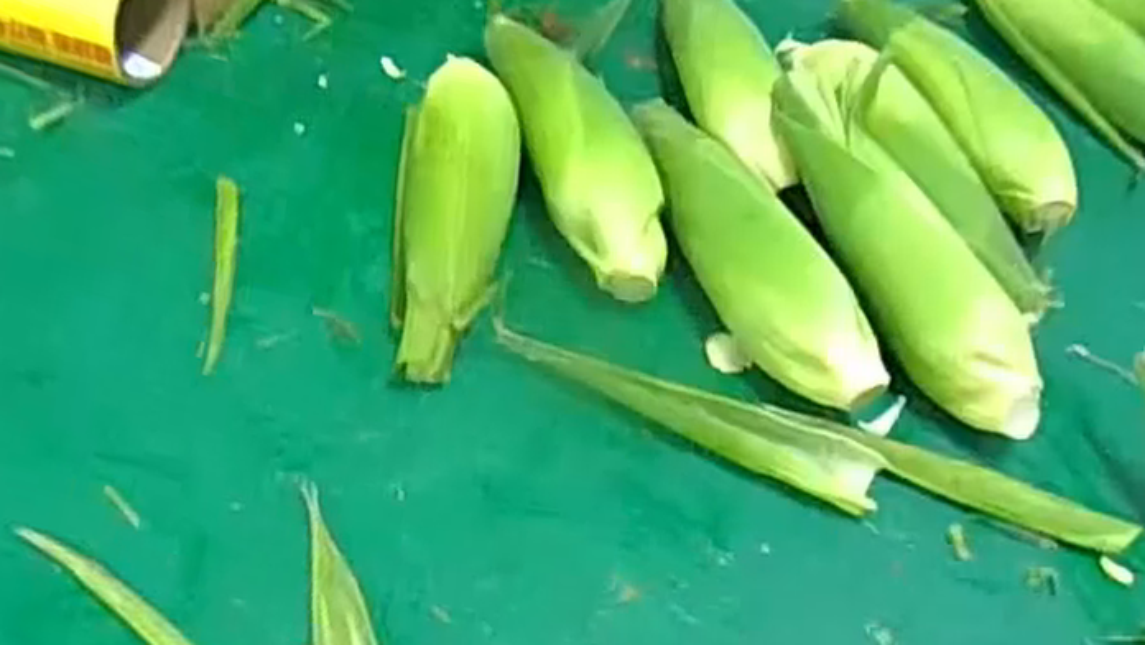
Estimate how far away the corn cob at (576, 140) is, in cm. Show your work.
Opposite edges: (514, 19), (627, 302)
Physical span: about 19.0 cm
Span in the image = sqrt((627 - 514)^2 + (302 - 19)^2) = 305 px
Focal length: about 1200 px
Distance from the camera = focal length * physical span / span in the image = 1200 * 19.0 / 305 = 74.8 cm
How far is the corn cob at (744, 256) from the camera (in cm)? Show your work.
Opposite edges: (664, 102), (815, 403)
Physical span: about 19.3 cm
Span in the image = sqrt((815 - 664)^2 + (403 - 102)^2) = 337 px
Distance from the camera = focal length * physical span / span in the image = 1200 * 19.3 / 337 = 68.7 cm
